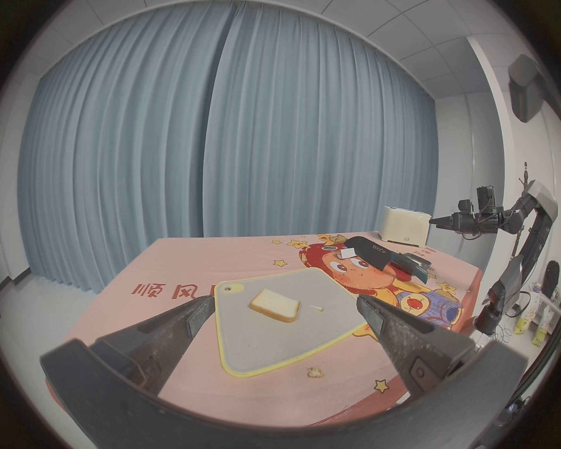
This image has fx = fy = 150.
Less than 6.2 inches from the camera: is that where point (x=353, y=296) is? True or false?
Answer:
False
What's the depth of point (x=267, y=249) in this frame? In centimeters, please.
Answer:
Point (x=267, y=249) sits about 49.9 centimeters away.
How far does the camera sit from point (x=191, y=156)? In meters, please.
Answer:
Maybe 0.851 meters.
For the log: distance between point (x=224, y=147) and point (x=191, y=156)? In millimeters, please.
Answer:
Approximately 227 millimeters.
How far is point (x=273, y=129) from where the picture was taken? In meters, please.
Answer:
Roughly 0.973 meters from the viewpoint.
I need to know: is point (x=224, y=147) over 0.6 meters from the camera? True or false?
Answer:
True
